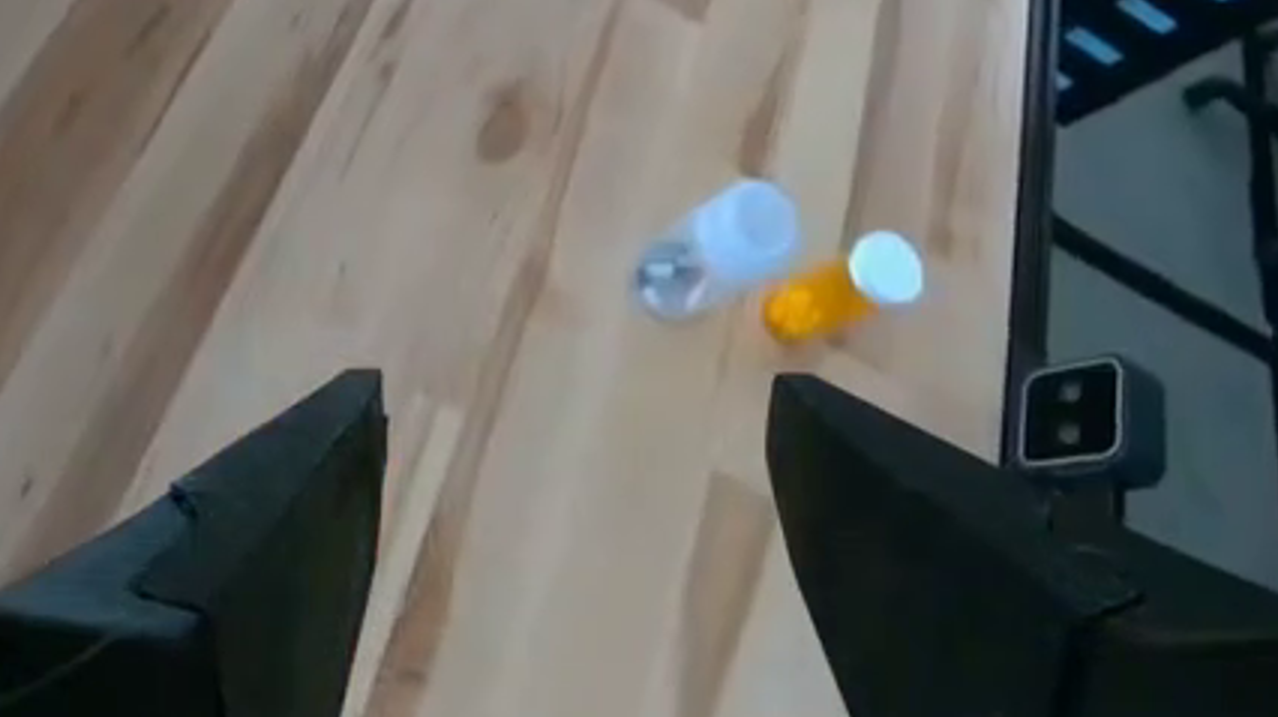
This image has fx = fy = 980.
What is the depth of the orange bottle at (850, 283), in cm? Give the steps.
Physical span ~ 6.4 cm
Edges: (766, 317), (917, 257)
Span in pixels = sqrt((917 - 766)**2 + (317 - 257)**2) = 162 px
Depth = focal length * physical span / span in pixels = 980 * 6.4 / 162 = 38.7 cm
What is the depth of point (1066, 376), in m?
0.398
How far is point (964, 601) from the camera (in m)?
0.072
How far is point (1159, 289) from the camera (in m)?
1.906
